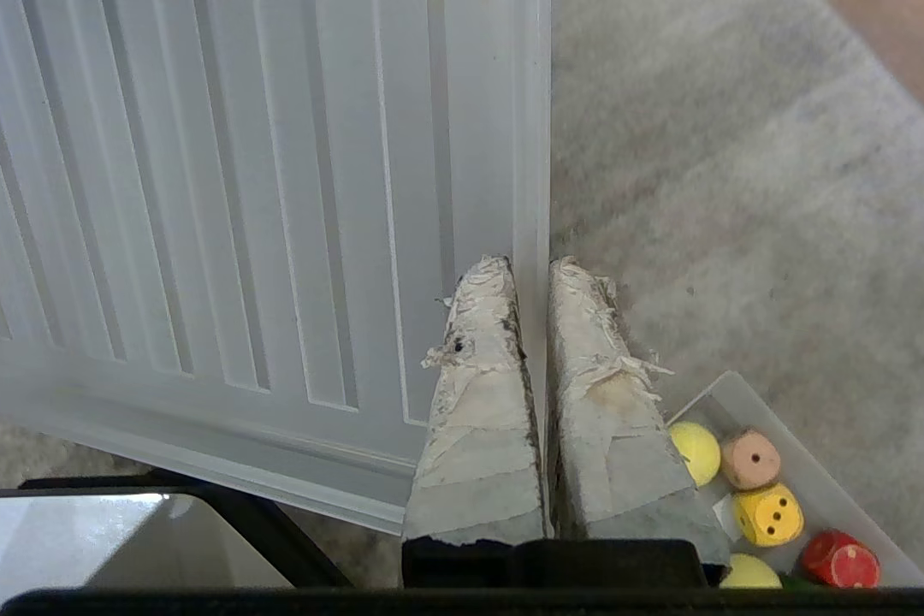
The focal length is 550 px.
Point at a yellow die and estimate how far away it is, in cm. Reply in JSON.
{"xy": [768, 514], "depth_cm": 51.7}
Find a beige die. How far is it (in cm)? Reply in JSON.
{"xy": [750, 459], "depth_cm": 52.9}
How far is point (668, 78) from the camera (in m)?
0.689
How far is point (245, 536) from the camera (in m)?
0.357
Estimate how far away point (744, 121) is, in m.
0.669
